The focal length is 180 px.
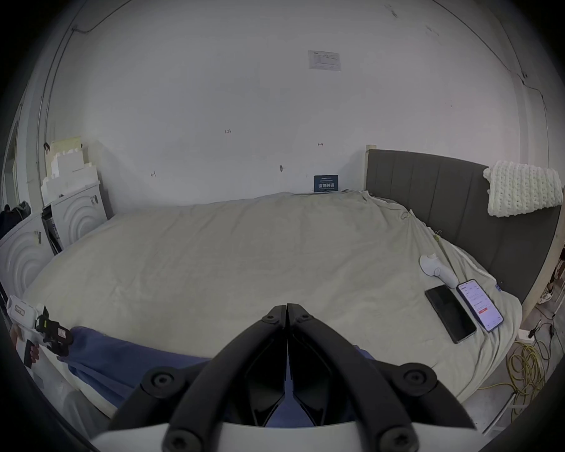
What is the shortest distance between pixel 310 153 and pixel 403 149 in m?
0.77

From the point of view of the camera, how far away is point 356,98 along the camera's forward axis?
38.11 inches

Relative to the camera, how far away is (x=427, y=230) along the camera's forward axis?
498mm

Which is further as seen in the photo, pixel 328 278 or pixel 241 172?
pixel 241 172

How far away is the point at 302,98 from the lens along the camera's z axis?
978mm

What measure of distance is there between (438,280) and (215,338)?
0.54 meters

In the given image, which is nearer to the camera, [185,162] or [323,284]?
[323,284]

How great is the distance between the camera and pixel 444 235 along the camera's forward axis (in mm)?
453

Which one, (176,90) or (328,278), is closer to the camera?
(328,278)

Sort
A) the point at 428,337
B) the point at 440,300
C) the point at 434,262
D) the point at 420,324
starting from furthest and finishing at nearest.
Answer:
1. the point at 434,262
2. the point at 440,300
3. the point at 420,324
4. the point at 428,337

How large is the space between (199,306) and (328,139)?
117.8cm

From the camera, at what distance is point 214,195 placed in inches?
47.43

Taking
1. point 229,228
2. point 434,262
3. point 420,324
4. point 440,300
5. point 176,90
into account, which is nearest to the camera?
point 420,324

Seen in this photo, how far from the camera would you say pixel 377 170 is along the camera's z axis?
0.94 m

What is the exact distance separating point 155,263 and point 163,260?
0.03m

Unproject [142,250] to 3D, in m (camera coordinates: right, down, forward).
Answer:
(-0.554, 0.094, 0.560)

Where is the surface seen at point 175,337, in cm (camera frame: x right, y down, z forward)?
(-21.4, 21.9, 26.6)

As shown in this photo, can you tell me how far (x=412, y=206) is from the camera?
2.095ft

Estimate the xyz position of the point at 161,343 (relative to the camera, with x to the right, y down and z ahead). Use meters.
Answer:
(-0.242, 0.229, 0.248)

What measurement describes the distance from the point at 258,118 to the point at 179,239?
87.9cm

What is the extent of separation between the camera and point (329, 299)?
13.68 inches

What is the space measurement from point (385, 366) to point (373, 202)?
898mm

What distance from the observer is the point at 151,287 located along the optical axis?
387mm
